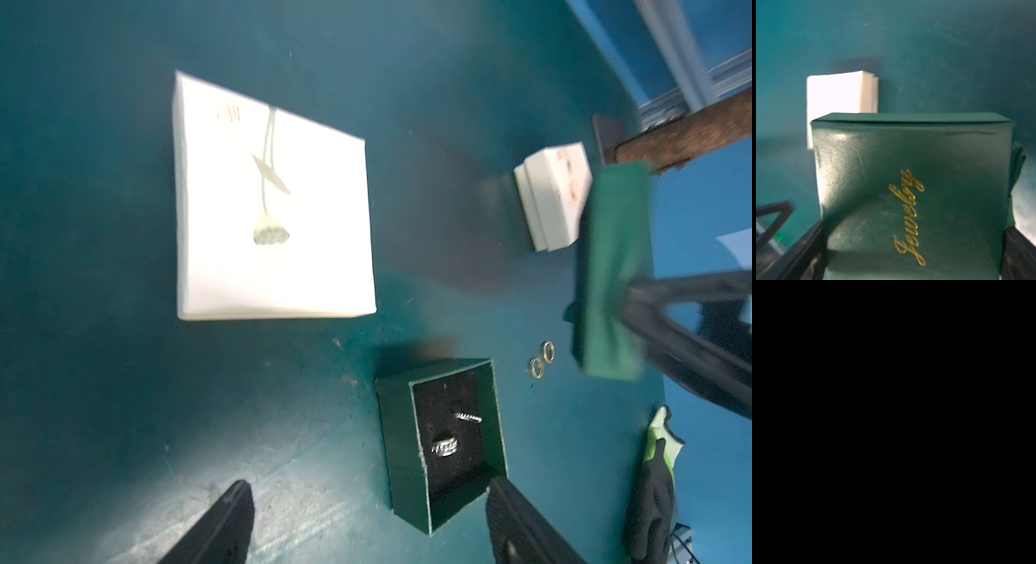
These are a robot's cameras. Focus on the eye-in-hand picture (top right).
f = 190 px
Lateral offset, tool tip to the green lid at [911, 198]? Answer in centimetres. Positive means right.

-0.3

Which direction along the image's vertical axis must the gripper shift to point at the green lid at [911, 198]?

up

